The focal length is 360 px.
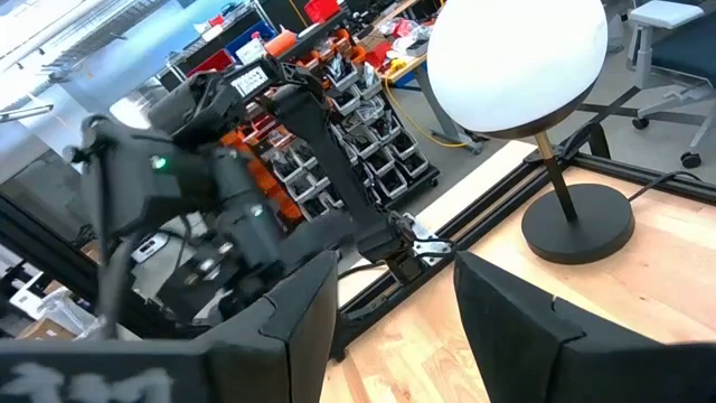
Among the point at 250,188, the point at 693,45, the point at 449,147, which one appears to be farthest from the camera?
the point at 449,147

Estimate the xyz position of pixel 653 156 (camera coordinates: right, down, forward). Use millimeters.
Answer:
(1309, -211, 1586)

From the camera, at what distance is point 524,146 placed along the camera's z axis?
788 mm

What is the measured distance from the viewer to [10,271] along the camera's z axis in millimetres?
3842

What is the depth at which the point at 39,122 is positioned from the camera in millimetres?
4183

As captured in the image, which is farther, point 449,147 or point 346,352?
point 449,147

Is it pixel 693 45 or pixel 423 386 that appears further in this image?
pixel 693 45

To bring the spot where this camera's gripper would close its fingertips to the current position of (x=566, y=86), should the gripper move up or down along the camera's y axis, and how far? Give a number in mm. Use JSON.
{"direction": "up", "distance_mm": 142}

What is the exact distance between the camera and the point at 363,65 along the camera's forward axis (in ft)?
6.725

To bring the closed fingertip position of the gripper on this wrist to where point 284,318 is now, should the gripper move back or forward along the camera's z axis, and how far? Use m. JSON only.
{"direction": "back", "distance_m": 0.044}

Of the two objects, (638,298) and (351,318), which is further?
(351,318)

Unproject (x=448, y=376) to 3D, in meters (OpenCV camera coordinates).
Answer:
(0.125, 0.243, 0.504)

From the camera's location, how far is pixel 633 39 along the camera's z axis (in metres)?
1.458

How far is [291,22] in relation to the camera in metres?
3.679

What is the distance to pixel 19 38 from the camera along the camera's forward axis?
3.409 meters

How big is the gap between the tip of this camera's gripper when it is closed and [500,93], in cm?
35.0

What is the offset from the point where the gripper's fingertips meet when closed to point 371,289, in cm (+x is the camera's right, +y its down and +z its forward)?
(1.4, 14.6, 58.5)

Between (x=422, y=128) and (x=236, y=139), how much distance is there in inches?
60.22

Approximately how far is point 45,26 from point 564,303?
489.6 cm

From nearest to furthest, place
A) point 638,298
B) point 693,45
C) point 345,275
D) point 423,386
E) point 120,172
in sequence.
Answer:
1. point 120,172
2. point 638,298
3. point 423,386
4. point 345,275
5. point 693,45

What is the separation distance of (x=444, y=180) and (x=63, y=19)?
403.6 centimetres

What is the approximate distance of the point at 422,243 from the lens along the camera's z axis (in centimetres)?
68.9

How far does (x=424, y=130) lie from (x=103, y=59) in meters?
3.909

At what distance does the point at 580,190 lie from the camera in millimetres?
583

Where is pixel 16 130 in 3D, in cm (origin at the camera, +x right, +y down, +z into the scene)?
(-395.4, -84.3, 412.0)

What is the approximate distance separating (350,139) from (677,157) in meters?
1.570

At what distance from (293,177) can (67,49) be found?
11.823 ft
